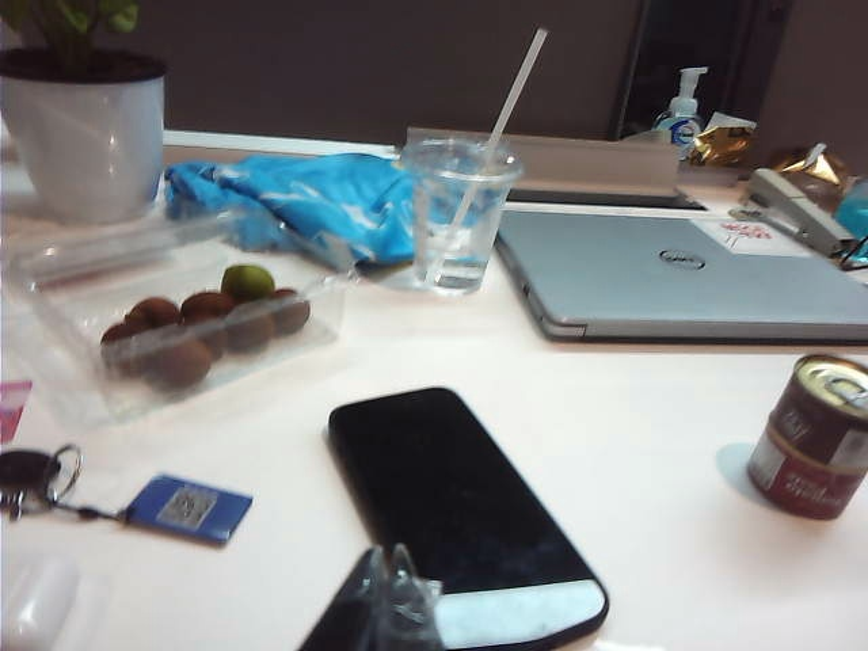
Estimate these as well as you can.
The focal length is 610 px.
From the hand's current position, the blue key tag is to the left.
The horizontal offset in the image from the tool tip to the black phone is 12 millimetres right.
